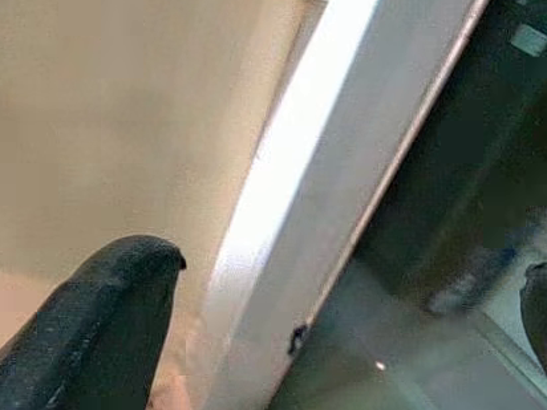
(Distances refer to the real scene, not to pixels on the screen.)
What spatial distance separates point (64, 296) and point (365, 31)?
0.459 metres

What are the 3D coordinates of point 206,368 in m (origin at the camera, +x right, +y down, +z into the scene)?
(-0.091, 0.227, 0.745)

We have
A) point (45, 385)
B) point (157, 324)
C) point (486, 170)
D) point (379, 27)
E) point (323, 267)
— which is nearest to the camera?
point (45, 385)

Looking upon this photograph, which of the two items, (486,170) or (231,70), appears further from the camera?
(486,170)

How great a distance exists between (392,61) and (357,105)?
5.4cm

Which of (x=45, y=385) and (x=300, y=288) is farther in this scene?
(x=300, y=288)

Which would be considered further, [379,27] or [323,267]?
[323,267]

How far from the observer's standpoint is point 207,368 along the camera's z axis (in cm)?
74.3

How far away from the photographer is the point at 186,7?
45.4 centimetres

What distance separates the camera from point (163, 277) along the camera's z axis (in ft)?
0.311

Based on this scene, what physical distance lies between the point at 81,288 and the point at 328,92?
47.0cm

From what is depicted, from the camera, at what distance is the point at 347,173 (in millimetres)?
598

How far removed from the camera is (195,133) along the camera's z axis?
54.9 centimetres

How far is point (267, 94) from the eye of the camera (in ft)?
1.861

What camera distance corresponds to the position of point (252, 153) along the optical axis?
1.990 feet

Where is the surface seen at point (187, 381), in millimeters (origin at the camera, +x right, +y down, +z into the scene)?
(-121, 254, 771)

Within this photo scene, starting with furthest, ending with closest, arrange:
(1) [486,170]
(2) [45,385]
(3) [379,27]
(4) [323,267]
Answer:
1. (1) [486,170]
2. (4) [323,267]
3. (3) [379,27]
4. (2) [45,385]

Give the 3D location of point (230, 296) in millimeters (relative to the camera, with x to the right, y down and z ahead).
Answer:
(-53, 116, 681)

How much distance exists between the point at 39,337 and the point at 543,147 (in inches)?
38.94

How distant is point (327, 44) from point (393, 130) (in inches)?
5.20

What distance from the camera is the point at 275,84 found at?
0.563 meters

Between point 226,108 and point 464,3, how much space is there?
0.258 m

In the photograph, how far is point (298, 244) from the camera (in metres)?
0.641
